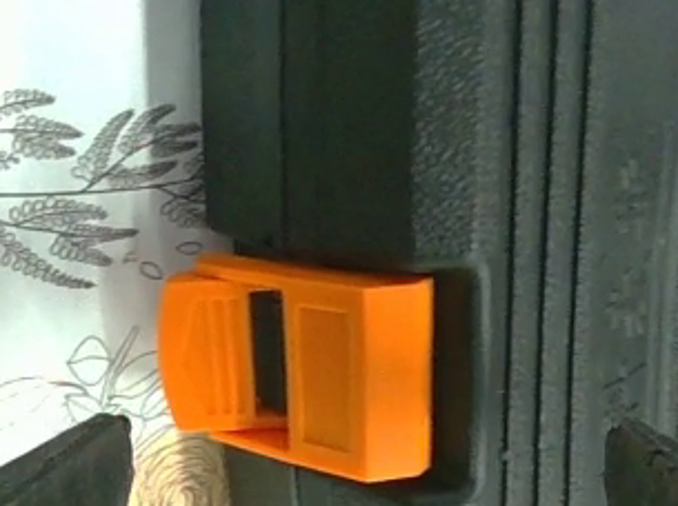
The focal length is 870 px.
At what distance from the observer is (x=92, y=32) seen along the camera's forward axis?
16.3 centimetres

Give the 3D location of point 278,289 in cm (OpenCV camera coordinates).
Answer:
(-1.1, 0.7, 15.7)

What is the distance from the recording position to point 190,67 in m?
0.18

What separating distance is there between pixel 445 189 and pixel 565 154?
34mm

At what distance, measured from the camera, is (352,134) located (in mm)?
148

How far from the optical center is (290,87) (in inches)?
6.11

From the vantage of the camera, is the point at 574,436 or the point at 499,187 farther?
the point at 574,436

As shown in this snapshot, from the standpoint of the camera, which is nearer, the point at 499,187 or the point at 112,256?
the point at 499,187

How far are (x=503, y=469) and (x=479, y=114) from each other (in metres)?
0.07

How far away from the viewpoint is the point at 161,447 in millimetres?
186

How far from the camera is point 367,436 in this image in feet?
0.48

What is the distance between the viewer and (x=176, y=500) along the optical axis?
0.624ft

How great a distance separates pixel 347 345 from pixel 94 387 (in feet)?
0.19

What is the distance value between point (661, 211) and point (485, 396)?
75 mm

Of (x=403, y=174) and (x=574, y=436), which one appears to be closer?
(x=403, y=174)

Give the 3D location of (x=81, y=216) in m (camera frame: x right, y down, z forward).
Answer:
(-0.048, -0.007, 0.166)

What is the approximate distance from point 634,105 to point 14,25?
0.12 metres

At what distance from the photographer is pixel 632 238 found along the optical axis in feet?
0.62

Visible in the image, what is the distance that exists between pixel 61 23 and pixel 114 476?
8.0 centimetres

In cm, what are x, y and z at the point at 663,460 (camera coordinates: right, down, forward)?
(4.6, 2.9, 11.7)

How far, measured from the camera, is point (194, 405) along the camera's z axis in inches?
6.53
